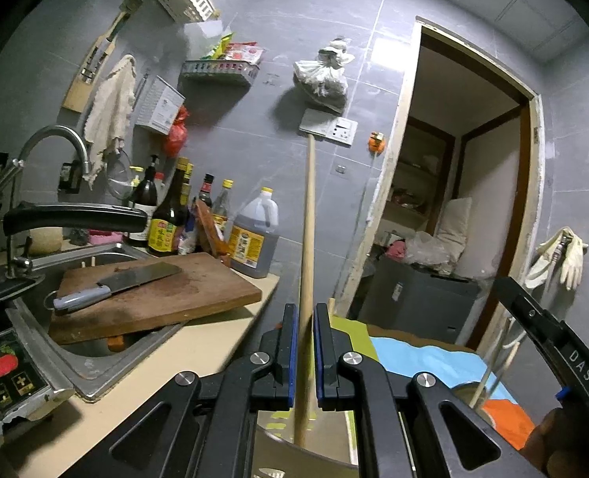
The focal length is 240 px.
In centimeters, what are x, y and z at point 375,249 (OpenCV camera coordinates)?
(67.4, 8.8, 195.1)

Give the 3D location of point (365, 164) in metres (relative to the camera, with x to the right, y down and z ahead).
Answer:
(0.220, -0.236, 0.713)

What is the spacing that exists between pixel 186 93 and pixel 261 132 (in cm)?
35.2

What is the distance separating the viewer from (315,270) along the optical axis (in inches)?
29.79

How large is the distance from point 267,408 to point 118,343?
29.6 cm

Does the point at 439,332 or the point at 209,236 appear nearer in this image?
the point at 209,236

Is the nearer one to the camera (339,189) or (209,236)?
(209,236)

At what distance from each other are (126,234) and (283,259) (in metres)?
0.497

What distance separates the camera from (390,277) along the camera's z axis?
1.313 m

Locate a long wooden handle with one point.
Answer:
(308,235)

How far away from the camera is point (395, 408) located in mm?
51

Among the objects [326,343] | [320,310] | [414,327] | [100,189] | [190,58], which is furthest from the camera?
[414,327]

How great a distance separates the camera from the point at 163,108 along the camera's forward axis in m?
0.565

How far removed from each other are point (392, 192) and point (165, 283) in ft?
6.437

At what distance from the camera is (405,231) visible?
1.984 m

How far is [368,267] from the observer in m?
1.894

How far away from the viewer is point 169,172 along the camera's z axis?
0.749 m

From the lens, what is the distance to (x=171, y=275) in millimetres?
432
